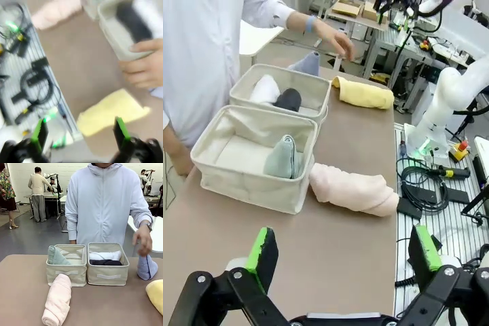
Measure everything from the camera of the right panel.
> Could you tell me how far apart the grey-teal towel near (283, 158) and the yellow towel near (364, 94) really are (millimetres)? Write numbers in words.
Five hundred seventy-two millimetres
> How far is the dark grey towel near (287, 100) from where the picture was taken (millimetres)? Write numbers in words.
Seven hundred eighty-two millimetres
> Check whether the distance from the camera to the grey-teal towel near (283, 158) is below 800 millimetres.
Yes
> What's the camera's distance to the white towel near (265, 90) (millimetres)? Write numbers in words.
Seven hundred eighty-five millimetres
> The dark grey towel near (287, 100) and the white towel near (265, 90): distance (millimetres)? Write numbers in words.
Eighty-seven millimetres
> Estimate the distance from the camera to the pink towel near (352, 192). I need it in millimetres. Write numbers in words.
Five hundred ninety-five millimetres
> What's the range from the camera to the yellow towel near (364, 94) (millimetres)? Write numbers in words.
Nine hundred forty-eight millimetres
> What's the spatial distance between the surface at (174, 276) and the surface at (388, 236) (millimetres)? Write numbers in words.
Five hundred forty-five millimetres
